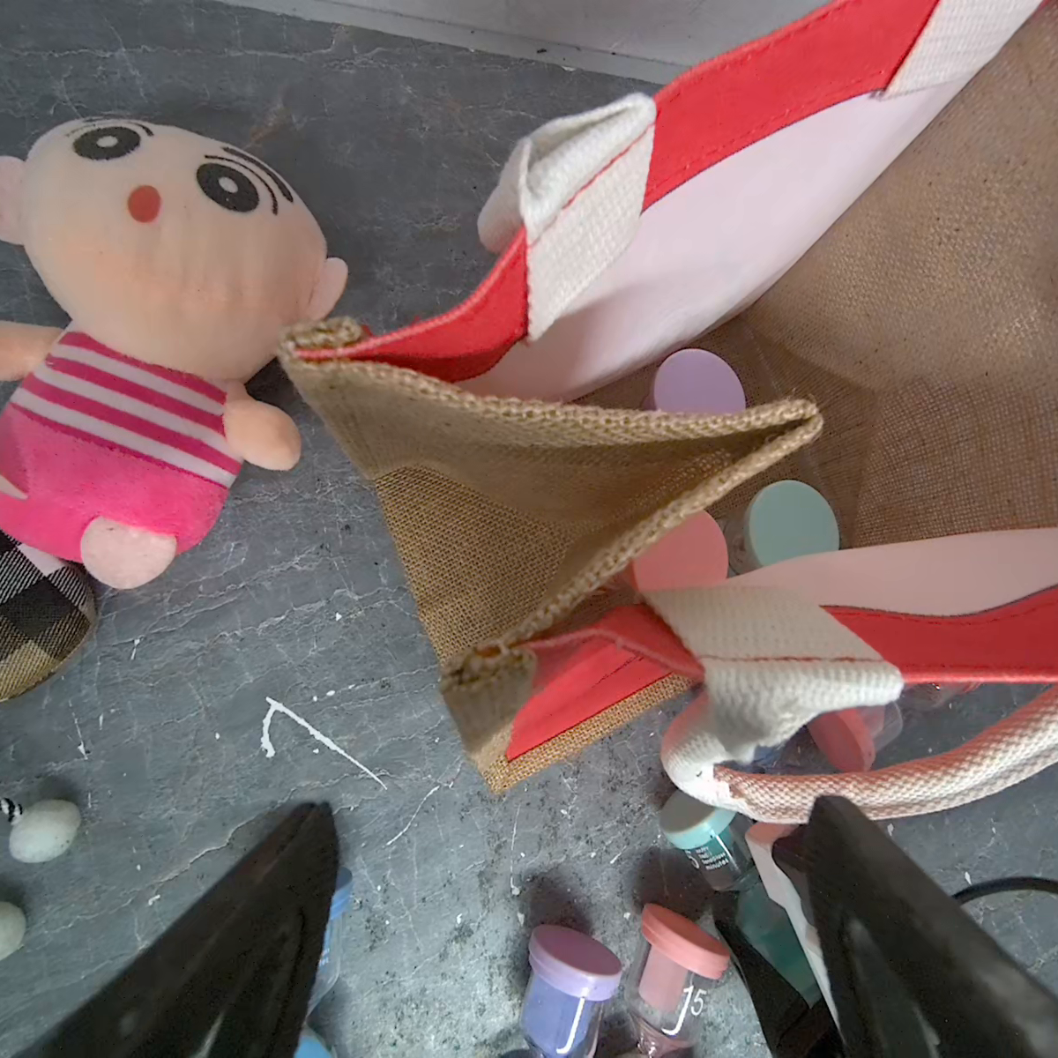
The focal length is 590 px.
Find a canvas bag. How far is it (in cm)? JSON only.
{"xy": [1053, 328], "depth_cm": 21.3}
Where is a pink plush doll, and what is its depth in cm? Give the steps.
Pixel: (177, 248)
Endpoints: (67, 558), (182, 130)
Size in the image = √((182 - 67)² + (558 - 130)²) = 443 px
True size ≈ 16.6 cm
Distance from the camera = focal length × true size / size in the image = 590 × 16.6 / 443 = 22.1 cm
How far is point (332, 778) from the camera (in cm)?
28.3
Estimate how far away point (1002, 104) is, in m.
0.192
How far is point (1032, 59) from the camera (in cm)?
18.0
